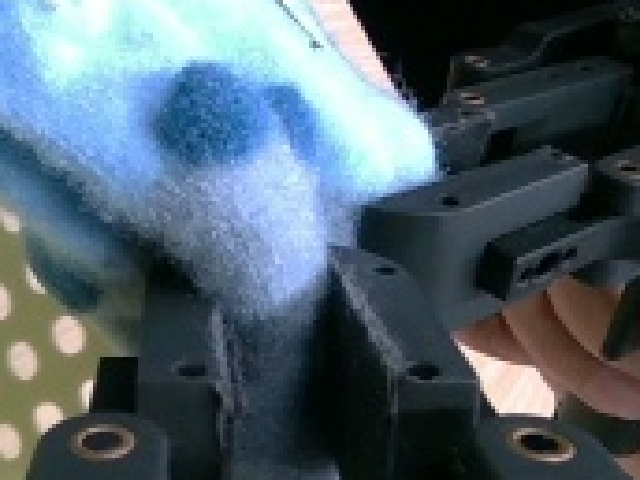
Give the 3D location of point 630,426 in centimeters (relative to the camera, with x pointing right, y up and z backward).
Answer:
(7.8, -4.8, -21.9)

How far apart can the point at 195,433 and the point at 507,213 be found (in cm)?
7.3

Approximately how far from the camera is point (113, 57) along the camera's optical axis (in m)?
0.089

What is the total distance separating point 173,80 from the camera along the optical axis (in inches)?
3.65

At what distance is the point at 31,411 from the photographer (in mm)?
176

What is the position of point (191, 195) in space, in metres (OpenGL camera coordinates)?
(-0.014, 0.005, -0.088)

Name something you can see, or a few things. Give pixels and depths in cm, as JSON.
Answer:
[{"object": "glove", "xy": [46, 57], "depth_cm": 8.3}]

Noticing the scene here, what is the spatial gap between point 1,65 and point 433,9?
655 mm

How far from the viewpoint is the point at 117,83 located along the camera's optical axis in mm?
88

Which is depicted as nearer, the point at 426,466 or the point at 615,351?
the point at 426,466

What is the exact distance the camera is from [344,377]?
0.089 meters

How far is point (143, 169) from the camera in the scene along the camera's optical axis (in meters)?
0.088

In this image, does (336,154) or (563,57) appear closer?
(336,154)

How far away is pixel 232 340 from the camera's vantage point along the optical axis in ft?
0.300

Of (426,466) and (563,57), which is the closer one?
(426,466)

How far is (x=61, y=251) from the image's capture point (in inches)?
3.75

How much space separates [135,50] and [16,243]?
96mm
